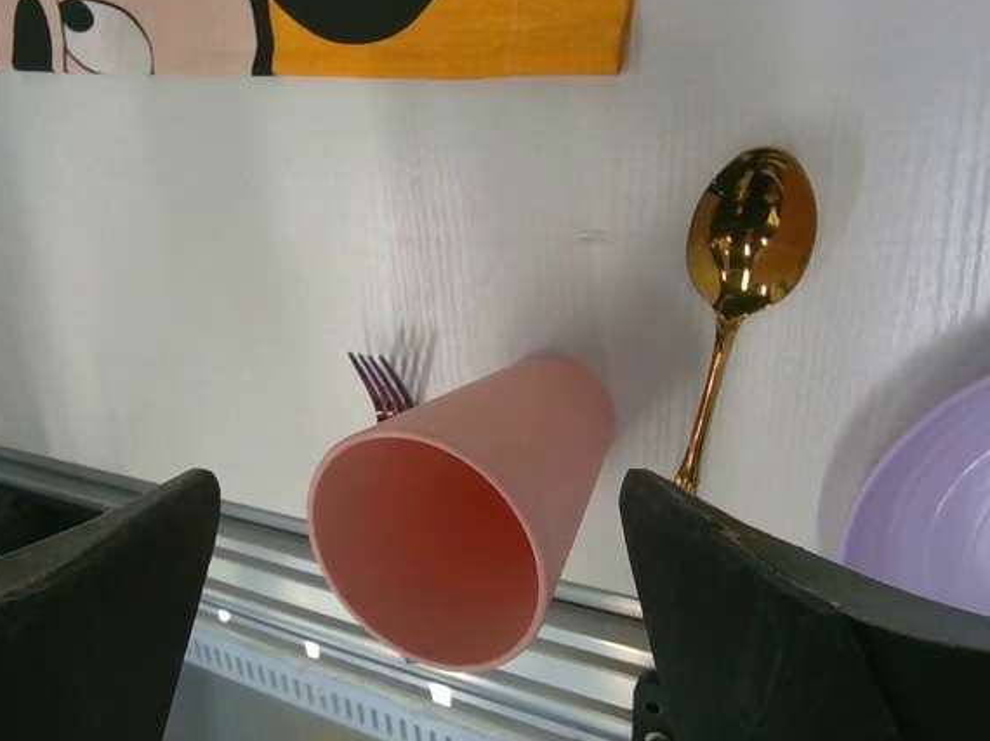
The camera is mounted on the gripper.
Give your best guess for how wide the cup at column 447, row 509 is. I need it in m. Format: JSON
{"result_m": 0.081}
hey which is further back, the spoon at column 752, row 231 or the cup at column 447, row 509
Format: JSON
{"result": "cup"}
